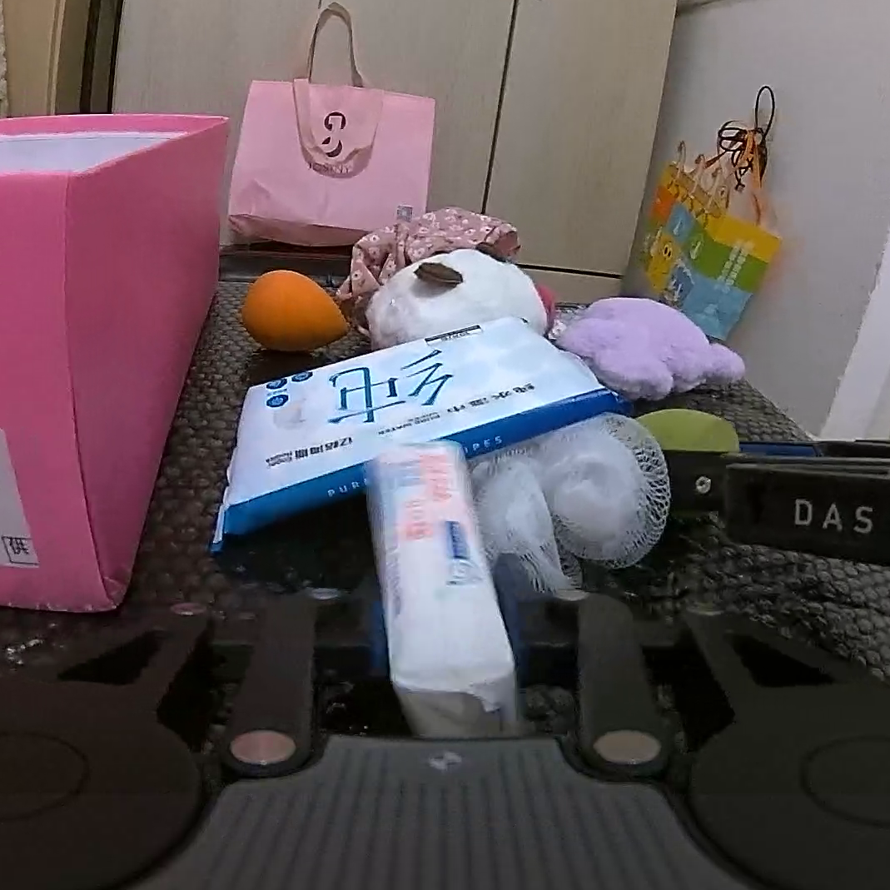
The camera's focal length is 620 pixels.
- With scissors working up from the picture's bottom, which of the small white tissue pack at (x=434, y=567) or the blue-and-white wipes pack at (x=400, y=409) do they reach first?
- The small white tissue pack.
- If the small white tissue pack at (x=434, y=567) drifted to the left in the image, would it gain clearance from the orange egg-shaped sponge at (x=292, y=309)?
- No.
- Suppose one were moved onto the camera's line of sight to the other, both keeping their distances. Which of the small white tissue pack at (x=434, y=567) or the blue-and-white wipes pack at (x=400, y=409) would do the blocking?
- The small white tissue pack.
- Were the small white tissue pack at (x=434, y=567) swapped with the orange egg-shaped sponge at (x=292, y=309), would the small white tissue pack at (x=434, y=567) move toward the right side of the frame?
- No.
